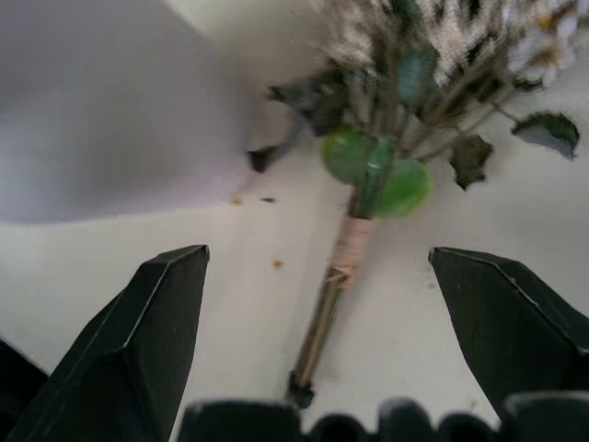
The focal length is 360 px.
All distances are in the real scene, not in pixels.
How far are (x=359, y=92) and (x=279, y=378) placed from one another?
0.144 m

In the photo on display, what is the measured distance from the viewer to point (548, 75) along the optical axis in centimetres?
12.9

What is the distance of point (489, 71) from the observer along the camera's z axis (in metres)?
0.121

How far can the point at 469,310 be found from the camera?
0.278 feet

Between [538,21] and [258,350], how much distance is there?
17.8 cm

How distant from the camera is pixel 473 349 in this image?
0.271 feet

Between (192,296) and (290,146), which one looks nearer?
(192,296)

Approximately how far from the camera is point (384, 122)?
136 mm

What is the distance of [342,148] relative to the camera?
0.144m

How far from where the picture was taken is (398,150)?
140mm

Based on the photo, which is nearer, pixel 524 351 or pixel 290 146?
pixel 524 351

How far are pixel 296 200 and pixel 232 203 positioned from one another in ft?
0.112

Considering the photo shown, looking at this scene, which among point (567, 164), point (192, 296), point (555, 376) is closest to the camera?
point (555, 376)

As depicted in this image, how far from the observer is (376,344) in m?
0.174

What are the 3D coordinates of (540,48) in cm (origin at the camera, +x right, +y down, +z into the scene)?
(8.0, -5.6, 11.7)

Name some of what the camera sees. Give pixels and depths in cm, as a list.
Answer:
- green leaves (373,175): 14.3 cm
- wrapped stem (345,249): 15.3 cm

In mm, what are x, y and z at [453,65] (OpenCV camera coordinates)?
(54, -52, 120)

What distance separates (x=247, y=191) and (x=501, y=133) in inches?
4.69
